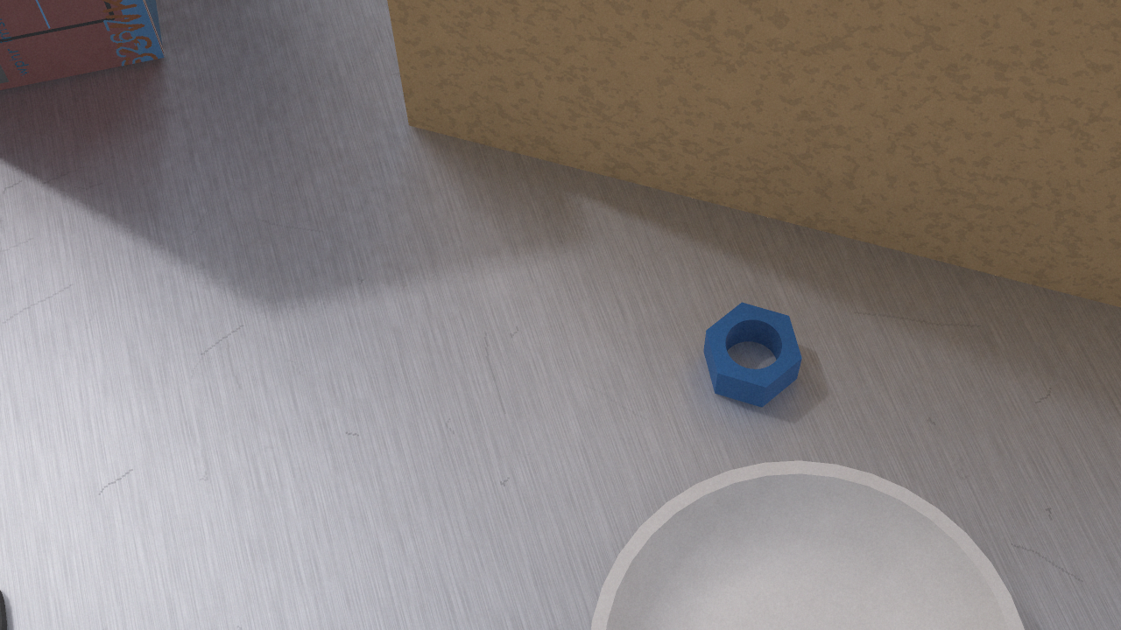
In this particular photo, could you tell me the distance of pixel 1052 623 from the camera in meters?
0.326

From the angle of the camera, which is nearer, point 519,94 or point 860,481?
point 860,481

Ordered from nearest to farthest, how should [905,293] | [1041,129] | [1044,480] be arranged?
1. [1041,129]
2. [1044,480]
3. [905,293]

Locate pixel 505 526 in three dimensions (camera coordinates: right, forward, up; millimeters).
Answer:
(-12, 340, -46)

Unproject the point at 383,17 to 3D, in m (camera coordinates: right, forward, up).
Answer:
(-0.047, 0.412, 0.079)

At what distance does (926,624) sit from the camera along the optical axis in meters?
0.321

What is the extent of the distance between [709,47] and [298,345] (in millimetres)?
117

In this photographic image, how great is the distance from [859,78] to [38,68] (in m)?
0.209

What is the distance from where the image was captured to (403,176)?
38.6 cm

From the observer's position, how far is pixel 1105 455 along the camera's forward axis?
0.345 metres

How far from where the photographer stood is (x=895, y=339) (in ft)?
1.184

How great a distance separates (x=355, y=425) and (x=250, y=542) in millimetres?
35

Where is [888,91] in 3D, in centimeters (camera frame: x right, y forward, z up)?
(6.8, 32.6, 4.7)

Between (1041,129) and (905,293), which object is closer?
(1041,129)

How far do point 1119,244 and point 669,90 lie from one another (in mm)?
105

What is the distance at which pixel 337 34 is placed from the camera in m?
0.409

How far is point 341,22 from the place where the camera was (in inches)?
16.20

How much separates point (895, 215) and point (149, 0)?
0.196 m

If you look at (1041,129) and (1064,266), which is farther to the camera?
(1064,266)

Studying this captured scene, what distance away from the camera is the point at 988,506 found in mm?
340

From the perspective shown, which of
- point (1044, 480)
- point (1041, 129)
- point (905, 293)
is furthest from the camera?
point (905, 293)

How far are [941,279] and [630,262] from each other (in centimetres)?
7.4

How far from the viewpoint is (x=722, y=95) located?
0.344 m
